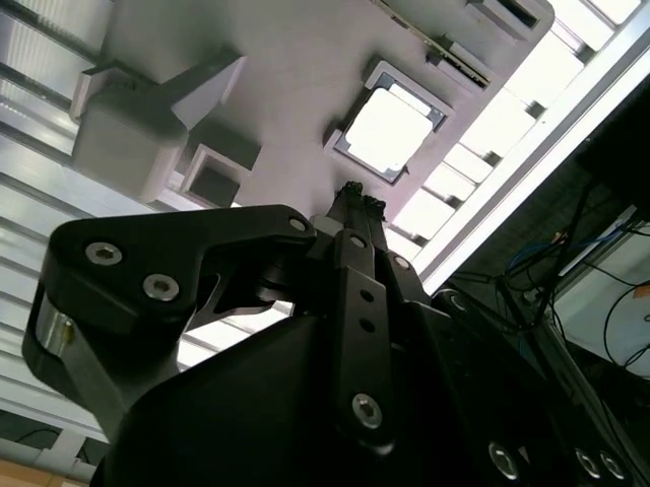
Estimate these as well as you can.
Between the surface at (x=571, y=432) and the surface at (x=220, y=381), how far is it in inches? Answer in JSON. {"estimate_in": 2.9}
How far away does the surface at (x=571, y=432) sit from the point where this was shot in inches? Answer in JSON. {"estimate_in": 3.3}
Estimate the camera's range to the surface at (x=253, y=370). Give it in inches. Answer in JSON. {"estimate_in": 2.7}
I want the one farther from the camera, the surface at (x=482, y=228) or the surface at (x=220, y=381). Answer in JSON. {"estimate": "surface at (x=482, y=228)"}
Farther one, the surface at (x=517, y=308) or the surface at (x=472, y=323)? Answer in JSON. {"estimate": "surface at (x=517, y=308)"}
